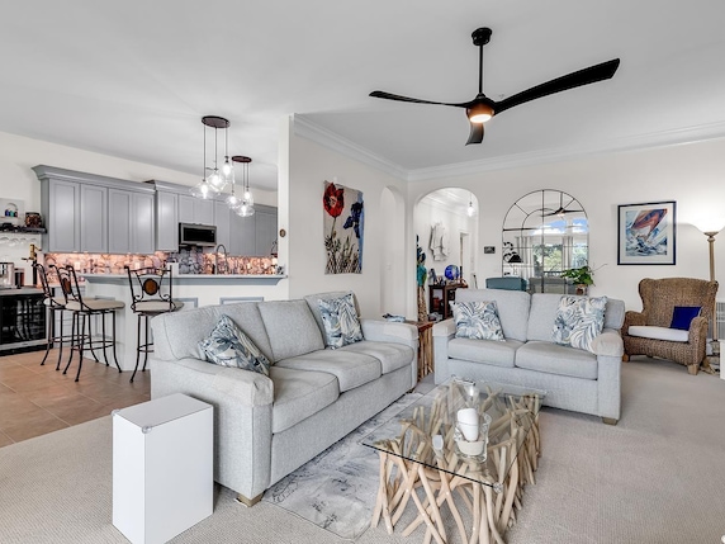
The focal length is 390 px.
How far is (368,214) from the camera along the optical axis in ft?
18.9

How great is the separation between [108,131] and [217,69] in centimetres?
254

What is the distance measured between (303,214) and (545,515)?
3585mm

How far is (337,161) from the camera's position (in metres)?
5.09

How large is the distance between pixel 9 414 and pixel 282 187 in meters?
3.08

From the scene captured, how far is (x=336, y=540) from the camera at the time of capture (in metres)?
1.64

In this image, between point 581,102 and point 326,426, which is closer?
point 326,426

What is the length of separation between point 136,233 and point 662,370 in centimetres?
742

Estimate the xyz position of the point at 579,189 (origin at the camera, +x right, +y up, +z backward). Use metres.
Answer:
(3.05, 1.16, -5.49)

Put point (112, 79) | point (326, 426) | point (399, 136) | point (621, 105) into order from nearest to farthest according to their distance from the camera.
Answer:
point (326, 426) < point (112, 79) < point (621, 105) < point (399, 136)

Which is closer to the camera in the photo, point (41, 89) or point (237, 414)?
point (237, 414)

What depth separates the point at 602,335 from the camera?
3096mm

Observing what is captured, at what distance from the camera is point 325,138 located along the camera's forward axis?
476cm

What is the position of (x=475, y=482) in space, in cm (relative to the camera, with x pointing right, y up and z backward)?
(43, -81, -149)

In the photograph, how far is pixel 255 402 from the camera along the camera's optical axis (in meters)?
1.80

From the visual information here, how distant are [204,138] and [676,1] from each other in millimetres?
4849

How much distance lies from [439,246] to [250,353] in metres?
6.99

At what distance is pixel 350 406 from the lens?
2538mm

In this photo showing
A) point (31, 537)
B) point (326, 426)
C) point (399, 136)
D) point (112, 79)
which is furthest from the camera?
point (399, 136)

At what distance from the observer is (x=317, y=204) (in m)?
4.71

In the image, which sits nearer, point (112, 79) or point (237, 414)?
point (237, 414)

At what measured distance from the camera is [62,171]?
5190mm

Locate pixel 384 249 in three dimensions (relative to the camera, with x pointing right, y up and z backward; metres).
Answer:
(0.38, 0.40, -6.84)
